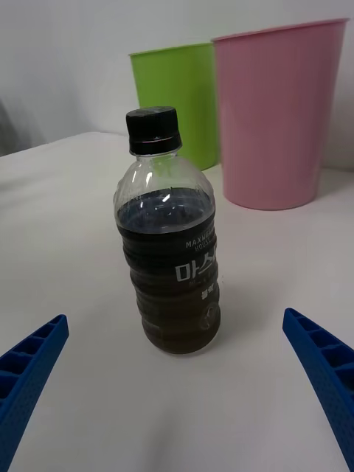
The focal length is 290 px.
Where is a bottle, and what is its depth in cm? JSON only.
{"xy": [164, 215], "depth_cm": 17.1}
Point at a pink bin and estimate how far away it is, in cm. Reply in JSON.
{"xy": [274, 104], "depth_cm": 34.2}
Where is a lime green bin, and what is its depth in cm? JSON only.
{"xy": [188, 81], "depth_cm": 49.5}
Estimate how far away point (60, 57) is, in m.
1.004
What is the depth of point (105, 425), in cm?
19.5
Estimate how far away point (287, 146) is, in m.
0.367
